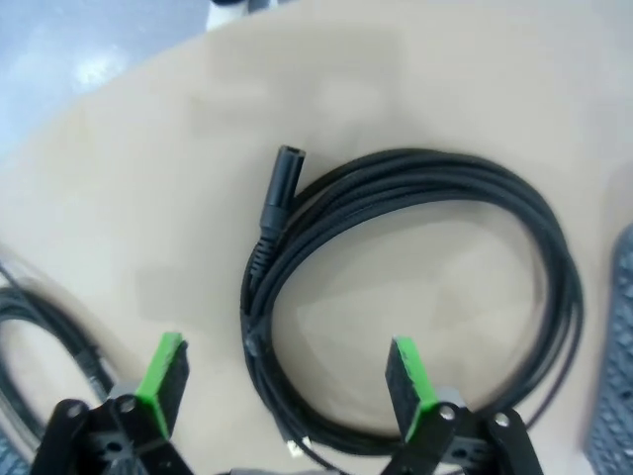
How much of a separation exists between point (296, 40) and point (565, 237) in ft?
0.50

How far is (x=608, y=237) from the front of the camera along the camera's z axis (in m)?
0.15

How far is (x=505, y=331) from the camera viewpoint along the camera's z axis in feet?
0.54

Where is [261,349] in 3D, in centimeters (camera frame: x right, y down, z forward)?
(-2.5, 4.7, 15.7)

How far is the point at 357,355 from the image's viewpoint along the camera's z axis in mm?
170

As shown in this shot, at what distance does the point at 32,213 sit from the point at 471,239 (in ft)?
0.74

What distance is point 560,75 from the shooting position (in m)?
0.12

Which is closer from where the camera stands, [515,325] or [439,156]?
[439,156]

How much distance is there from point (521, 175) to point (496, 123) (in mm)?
26

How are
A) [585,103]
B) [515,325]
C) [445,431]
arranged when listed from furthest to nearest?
[515,325]
[585,103]
[445,431]

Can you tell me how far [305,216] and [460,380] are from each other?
0.398ft

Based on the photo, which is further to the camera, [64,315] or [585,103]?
[64,315]

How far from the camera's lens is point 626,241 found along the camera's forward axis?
0.14 meters

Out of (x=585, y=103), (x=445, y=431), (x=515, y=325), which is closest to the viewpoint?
(x=445, y=431)

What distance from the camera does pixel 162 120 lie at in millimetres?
139

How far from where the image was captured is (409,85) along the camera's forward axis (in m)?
0.13

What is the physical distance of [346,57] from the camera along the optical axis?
129 millimetres

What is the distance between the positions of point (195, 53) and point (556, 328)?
21.4 centimetres

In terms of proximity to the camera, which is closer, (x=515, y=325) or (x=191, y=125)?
(x=191, y=125)

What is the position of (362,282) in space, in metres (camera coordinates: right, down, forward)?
(0.020, 0.016, 0.158)

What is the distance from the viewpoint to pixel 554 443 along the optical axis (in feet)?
0.63

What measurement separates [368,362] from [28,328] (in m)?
0.22

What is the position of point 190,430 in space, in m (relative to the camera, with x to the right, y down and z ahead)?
(-0.078, 0.114, 0.194)
